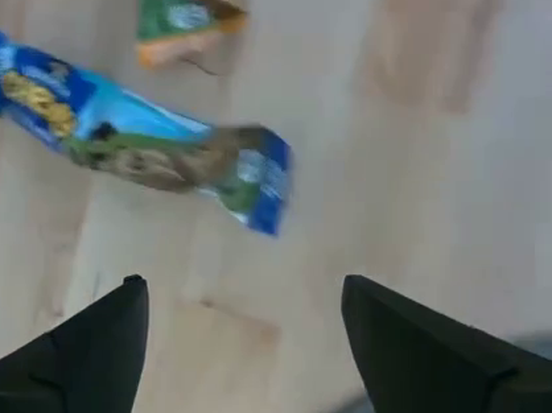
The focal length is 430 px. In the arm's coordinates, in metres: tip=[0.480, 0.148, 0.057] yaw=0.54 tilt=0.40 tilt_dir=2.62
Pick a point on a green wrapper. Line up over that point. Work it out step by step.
Green wrapper: pixel (185, 17)
Spot straight below the gripper: (273, 272)
Error right in the image ≈ -0.031 m
Error up in the image ≈ 0.092 m
Image right, in the arm's axes = (cos(yaw), sin(yaw)) = (cos(0.54), sin(0.54)) = (0.858, 0.514)
Image up, in the arm's axes = (-sin(yaw), cos(yaw)) = (-0.514, 0.858)
Move = error right × image right + error up × image up = -0.031 × (0.858, 0.514) + 0.092 × (-0.514, 0.858) = (-0.074, 0.063) m
New position = tip + move = (0.480, 0.148) + (-0.074, 0.063) = (0.406, 0.211) m
Length of the move = √((-0.074)² + 0.063²) = 0.097 m
Lined up before moving (within 0.02 m)? 0.097 ≥ 0.02, so no
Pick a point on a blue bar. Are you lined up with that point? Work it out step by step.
Blue bar: pixel (132, 129)
Spot straight below the gripper: (273, 272)
Error right in the image ≈ -0.049 m
Error up in the image ≈ 0.052 m
Image right, in the arm's axes = (cos(yaw), sin(yaw)) = (cos(0.54), sin(0.54)) = (0.858, 0.514)
Image up, in the arm's axes = (-sin(yaw), cos(yaw)) = (-0.514, 0.858)
Move = error right × image right + error up × image up = -0.049 × (0.858, 0.514) + 0.052 × (-0.514, 0.858) = (-0.069, 0.019) m
New position = tip + move = (0.480, 0.148) + (-0.069, 0.019) = (0.411, 0.167) m
Length of the move = √((-0.069)² + 0.019²) = 0.072 m
Lined up (within 0.02 m)? 0.072 ≥ 0.02, so no
